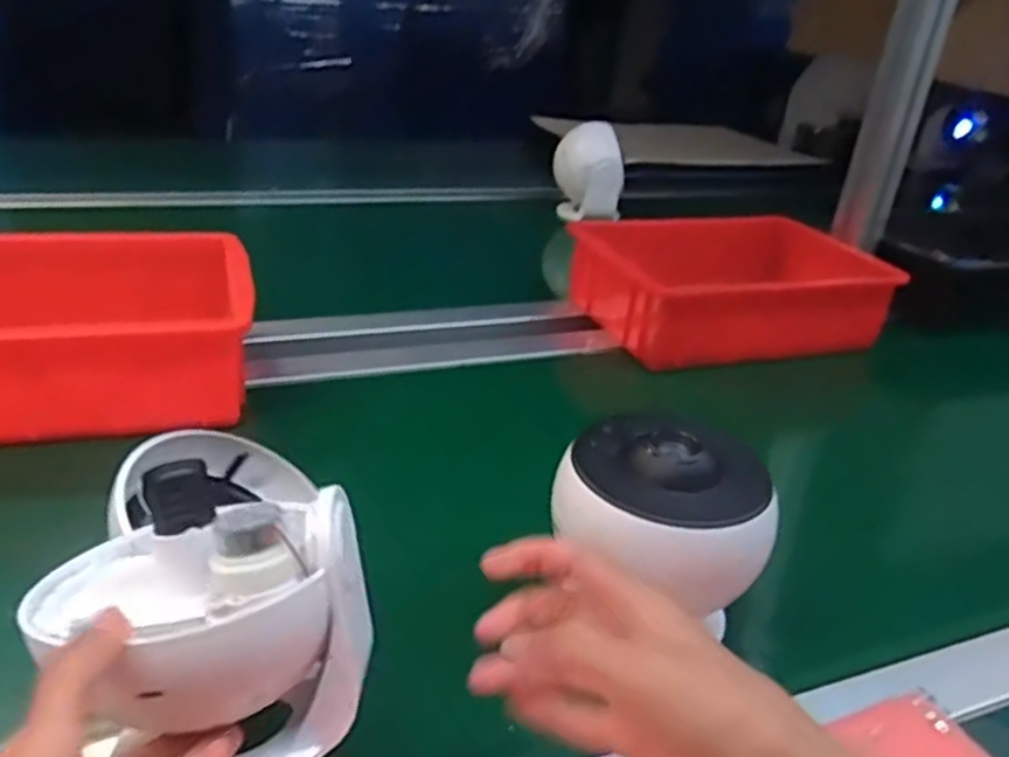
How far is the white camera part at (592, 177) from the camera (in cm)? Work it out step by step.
Endpoints: (588, 121), (588, 218)
Physical size ≈ 14.1 cm
Size in pixels = 218 − 121 = 97 px
Focal length ≈ 820 px
Depth = focal length × physical size ÷ size in pixels = 820 × 14.1 ÷ 97 = 119.2 cm
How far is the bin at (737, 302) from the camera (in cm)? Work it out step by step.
Endpoints: (569, 291), (907, 283)
Physical size ≈ 35.6 cm
Size in pixels = √((907 − 569)² + (291 − 283)²) = 338 px
Depth = focal length × physical size ÷ size in pixels = 820 × 35.6 ÷ 338 = 86.4 cm
